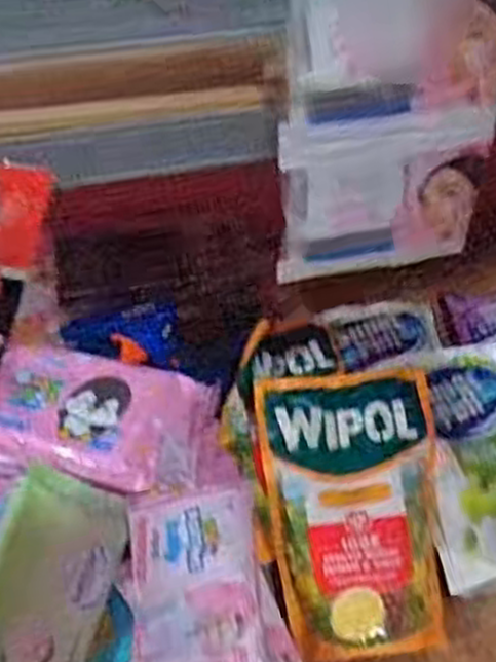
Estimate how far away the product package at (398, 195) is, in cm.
42.0
